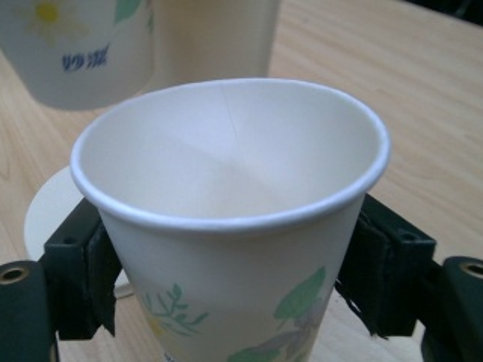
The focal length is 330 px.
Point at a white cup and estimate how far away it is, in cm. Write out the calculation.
Location: (74, 42)
Edge pixels: (5, 55), (151, 55)
Size in pixels = 151 − 5 = 146 px
True size ≈ 4.8 cm
Depth = focal length × true size / size in pixels = 330 × 4.8 / 146 = 10.8 cm
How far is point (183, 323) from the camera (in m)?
0.066
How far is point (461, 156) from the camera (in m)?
0.237
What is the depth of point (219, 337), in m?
0.066
